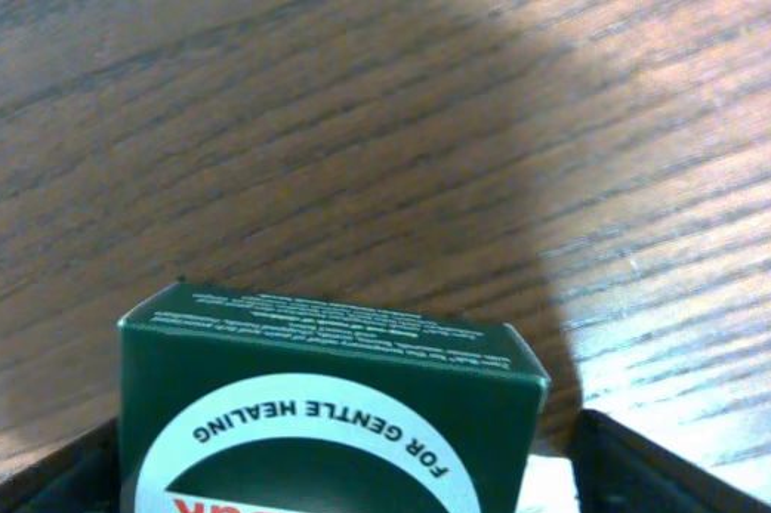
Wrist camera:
(1) Which way in the onboard image, up or down, gets the tool pointing at the small green Zam-Buk box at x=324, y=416?
1: up
2: down
Solution: 1: up
(2) What is the lateral distance, with direction, from the gripper tips to the small green Zam-Buk box, in cm?
Solution: left 0.3 centimetres
